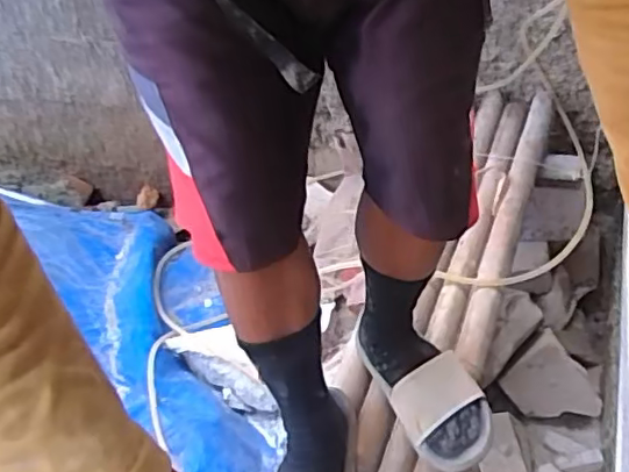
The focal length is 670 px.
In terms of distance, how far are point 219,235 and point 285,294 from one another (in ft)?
0.379

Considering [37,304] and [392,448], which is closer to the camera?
[37,304]

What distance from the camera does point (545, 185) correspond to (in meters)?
1.192

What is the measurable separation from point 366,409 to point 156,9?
58.4 centimetres

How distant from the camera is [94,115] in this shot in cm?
181.3

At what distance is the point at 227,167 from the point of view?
1.913 feet

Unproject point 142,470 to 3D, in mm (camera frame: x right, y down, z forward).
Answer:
(-78, 108, 326)

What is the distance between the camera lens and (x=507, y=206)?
107.4 centimetres

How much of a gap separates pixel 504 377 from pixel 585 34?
0.911m

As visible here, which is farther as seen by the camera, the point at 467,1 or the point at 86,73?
the point at 86,73

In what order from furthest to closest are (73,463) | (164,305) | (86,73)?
(86,73) > (164,305) > (73,463)

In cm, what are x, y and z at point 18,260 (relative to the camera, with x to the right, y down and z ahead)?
(-13.8, 1.1, 33.5)

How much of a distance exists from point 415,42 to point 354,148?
1.000 meters

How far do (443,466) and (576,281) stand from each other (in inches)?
27.73

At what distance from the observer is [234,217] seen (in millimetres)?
599

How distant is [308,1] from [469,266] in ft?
1.981

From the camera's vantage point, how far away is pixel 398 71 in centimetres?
57.0

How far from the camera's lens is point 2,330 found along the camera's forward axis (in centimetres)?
30.8

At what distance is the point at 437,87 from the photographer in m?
0.574

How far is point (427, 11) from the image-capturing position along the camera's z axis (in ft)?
1.785

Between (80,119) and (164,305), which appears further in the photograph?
(80,119)

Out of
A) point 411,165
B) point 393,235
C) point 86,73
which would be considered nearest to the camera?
point 411,165

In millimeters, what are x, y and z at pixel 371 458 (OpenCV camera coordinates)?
(75, 281, 856)
